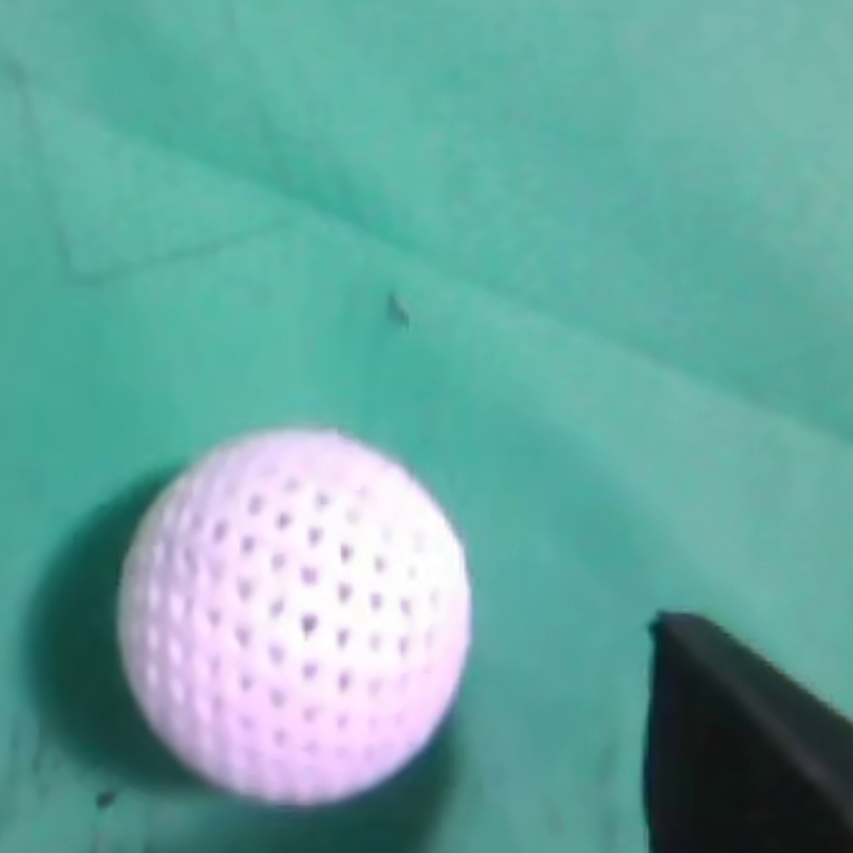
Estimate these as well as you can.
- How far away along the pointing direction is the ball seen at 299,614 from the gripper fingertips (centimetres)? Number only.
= 1.2
